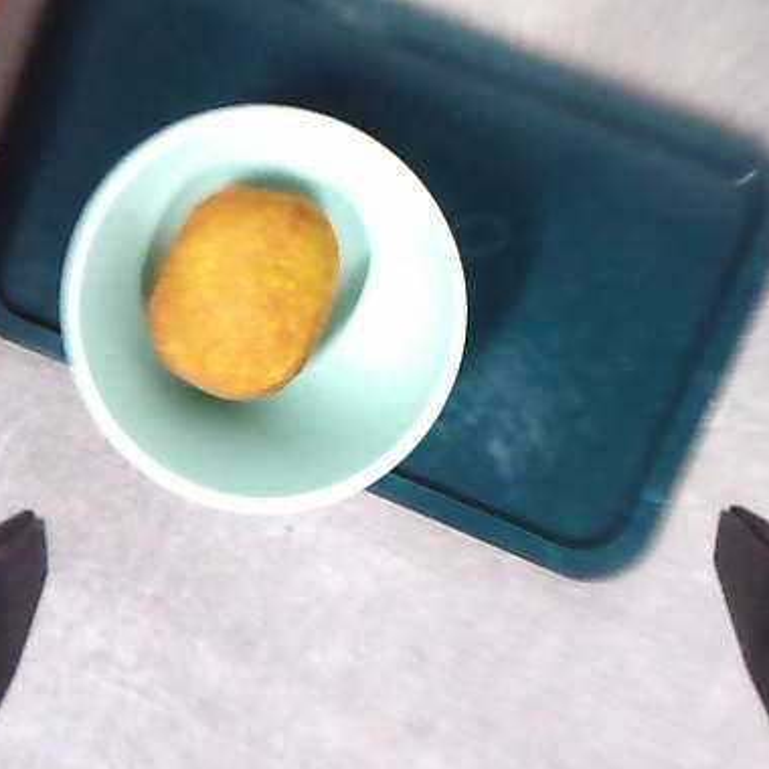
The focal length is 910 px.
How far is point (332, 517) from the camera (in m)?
0.33
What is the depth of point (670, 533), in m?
0.32
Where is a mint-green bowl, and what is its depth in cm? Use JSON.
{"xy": [304, 448], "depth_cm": 29.4}
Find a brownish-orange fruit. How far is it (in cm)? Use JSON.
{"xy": [239, 302], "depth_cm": 28.0}
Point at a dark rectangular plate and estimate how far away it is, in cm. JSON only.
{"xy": [618, 221], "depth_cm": 31.6}
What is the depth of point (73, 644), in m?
0.34
